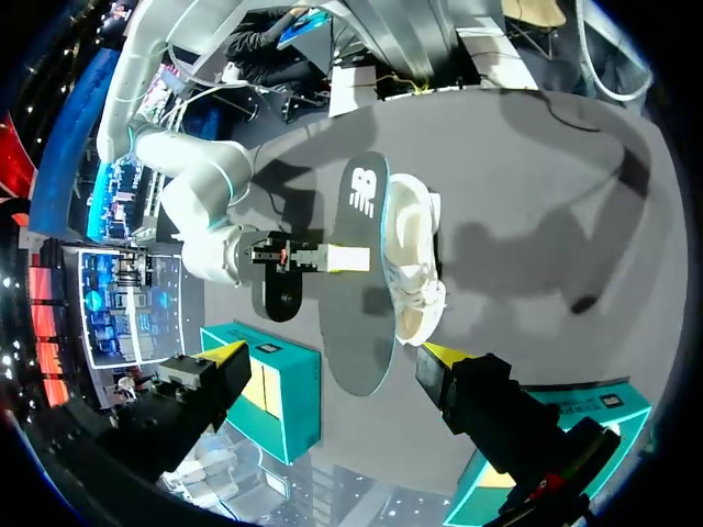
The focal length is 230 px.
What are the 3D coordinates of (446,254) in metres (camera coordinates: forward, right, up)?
(0.391, 0.186, 0.016)

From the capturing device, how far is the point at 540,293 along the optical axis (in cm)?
29.3

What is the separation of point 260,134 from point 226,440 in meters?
4.217

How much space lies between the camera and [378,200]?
224 millimetres

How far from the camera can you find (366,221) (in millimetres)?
229

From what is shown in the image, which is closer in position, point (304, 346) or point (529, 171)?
point (529, 171)

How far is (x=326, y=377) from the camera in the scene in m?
0.517

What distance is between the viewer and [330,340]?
0.797 ft

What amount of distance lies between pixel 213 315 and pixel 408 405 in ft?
2.528

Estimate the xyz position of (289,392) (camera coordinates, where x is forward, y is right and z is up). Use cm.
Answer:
(42.8, -11.4, -27.4)

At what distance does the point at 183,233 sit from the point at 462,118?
576 millimetres

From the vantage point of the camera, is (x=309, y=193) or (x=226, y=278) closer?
(x=226, y=278)

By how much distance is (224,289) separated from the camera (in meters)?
0.759

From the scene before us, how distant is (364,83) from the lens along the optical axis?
732 millimetres

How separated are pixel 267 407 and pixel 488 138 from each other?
93.5cm

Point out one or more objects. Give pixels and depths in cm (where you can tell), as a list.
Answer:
- insole (357, 276): 23.0 cm
- shoe (412, 253)

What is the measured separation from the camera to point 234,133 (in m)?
2.197

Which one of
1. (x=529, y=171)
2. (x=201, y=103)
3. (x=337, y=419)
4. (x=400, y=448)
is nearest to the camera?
(x=529, y=171)
